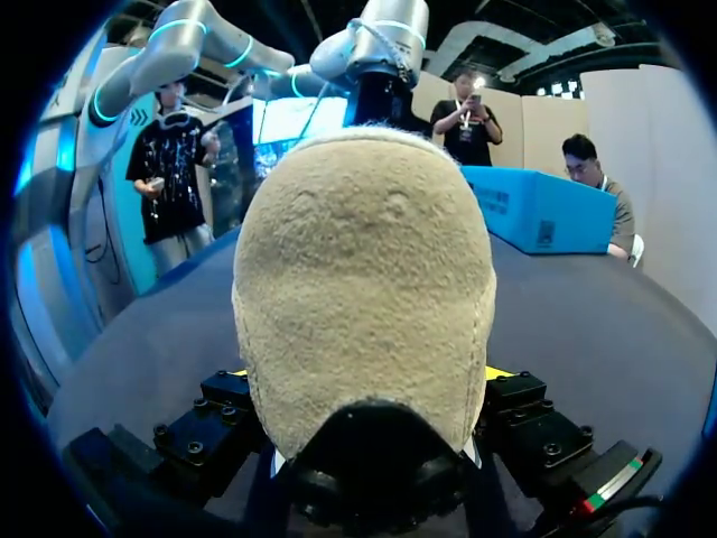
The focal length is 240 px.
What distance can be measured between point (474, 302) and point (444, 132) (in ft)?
6.23

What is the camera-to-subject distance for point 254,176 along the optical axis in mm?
1926

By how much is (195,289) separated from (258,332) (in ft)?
0.95

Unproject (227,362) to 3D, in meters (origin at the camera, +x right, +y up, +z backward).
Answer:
(-0.113, -0.067, -0.147)

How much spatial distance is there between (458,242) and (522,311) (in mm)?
193

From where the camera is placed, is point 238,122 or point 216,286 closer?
point 216,286

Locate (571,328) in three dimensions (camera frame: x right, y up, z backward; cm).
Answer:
(18.9, -5.1, -16.3)

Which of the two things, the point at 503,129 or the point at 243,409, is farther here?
the point at 503,129

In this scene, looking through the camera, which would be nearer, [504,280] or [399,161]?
[399,161]

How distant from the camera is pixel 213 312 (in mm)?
208

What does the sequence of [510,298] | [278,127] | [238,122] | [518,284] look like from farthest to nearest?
[238,122], [278,127], [518,284], [510,298]

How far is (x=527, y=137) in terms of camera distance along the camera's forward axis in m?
1.79

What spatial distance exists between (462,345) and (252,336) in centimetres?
5.7

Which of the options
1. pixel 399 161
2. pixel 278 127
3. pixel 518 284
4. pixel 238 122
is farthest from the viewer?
pixel 238 122

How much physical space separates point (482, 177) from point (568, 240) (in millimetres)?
234

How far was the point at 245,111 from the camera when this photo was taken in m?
1.65

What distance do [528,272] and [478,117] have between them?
1.67 meters

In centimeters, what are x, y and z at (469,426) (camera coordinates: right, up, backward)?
(3.1, -4.9, -6.0)

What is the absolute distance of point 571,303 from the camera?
0.656 ft

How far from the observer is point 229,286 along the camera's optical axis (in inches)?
10.37

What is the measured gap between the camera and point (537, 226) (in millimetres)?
319

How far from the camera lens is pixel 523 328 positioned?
17.4 cm

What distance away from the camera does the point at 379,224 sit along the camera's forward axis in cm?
5.4
